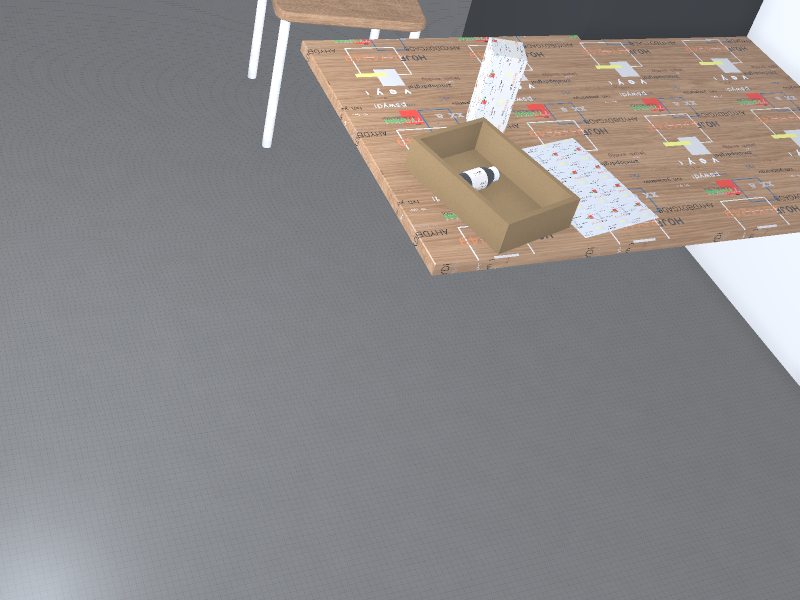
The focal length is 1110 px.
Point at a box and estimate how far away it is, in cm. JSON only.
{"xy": [498, 82], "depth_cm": 234.3}
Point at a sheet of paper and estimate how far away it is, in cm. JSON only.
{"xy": [592, 187], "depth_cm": 238.5}
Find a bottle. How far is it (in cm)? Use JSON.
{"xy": [481, 177], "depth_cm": 225.1}
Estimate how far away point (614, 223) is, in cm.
230.3
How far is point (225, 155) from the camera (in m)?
3.297
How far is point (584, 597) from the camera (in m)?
2.405
